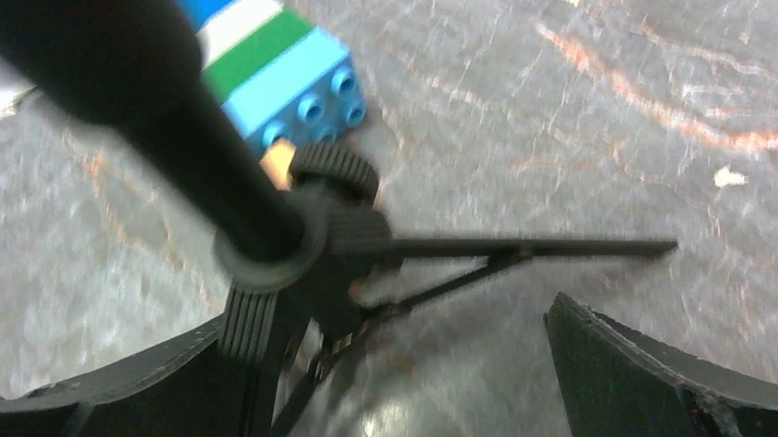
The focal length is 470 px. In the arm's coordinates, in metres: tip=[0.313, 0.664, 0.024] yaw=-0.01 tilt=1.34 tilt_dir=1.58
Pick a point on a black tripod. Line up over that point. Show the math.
Black tripod: at (98, 42)
Going straight down, the gripper lands at: (411, 301)
Offset right in the picture ≈ -0.020 m
Offset up in the picture ≈ -0.014 m (measured parallel to the ground, though from here the point appears above the landing spot)
Picture right, in the arm's axes = (cos(yaw), sin(yaw)) = (cos(-0.01), sin(-0.01)) = (1.000, -0.010)
Picture up, in the arm's axes = (-sin(yaw), cos(yaw)) = (0.010, 1.000)
Move = offset right * picture right + offset up * picture up = -0.020 * (1.000, -0.010) + (-0.014) * (0.010, 1.000) = (-0.020, -0.014) m
Target = tip + move = (0.313, 0.664) + (-0.020, -0.014) = (0.293, 0.650) m
Length of the move = sqrt((-0.020)^2 + (-0.014)^2) = 0.024 m
Lined up before the move (within 0.02 m)? 0.024 >= 0.02, so no
